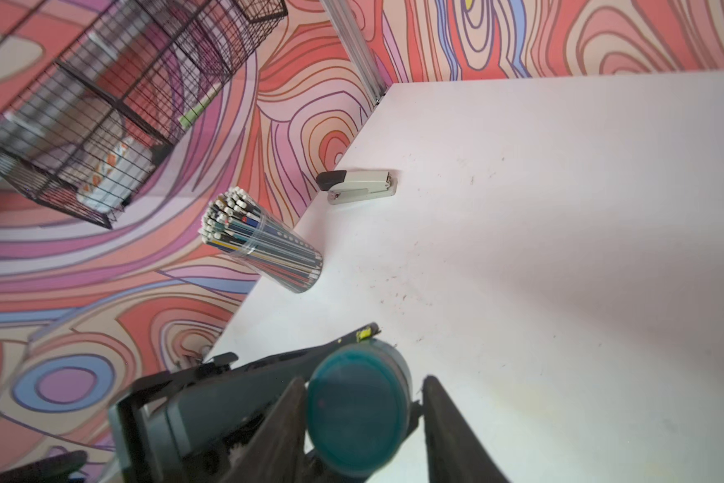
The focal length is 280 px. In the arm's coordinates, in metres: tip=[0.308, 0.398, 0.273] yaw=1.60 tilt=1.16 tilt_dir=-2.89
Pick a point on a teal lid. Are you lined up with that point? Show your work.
Teal lid: pixel (357, 409)
Going straight down, the gripper lands at: (368, 392)
Gap right in the image: about 0.001 m
Gap up in the image: about -0.006 m
Image right, in the arm's axes = (cos(yaw), sin(yaw)) = (cos(1.60), sin(1.60)) = (-0.029, 1.000)
Image up, in the arm's axes = (-sin(yaw), cos(yaw)) = (-1.000, -0.029)
Move = gap right * image right + gap up * image up = 0.001 * (-0.029, 1.000) + (-0.006) * (-1.000, -0.029) = (0.006, 0.001) m
Target = tip + move = (0.308, 0.398) + (0.006, 0.001) = (0.314, 0.399) m
Distance to move = sqrt(0.006^2 + 0.001^2) = 0.006 m
Lined up (within 0.02 m)? 0.006 < 0.02, so yes
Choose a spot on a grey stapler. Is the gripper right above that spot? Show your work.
Grey stapler: pixel (357, 185)
Going straight down, the gripper lands at: (368, 392)
Gap right in the image: about -0.131 m
Gap up in the image: about 0.350 m
Image right, in the arm's axes = (cos(yaw), sin(yaw)) = (cos(1.60), sin(1.60)) = (-0.029, 1.000)
Image up, in the arm's axes = (-sin(yaw), cos(yaw)) = (-1.000, -0.029)
Move = gap right * image right + gap up * image up = -0.131 * (-0.029, 1.000) + 0.350 * (-1.000, -0.029) = (-0.346, -0.141) m
Target = tip + move = (0.308, 0.398) + (-0.346, -0.141) = (-0.038, 0.257) m
Distance to move = sqrt((-0.346)^2 + (-0.141)^2) = 0.374 m
Lined up (within 0.02 m)? 0.374 >= 0.02, so no
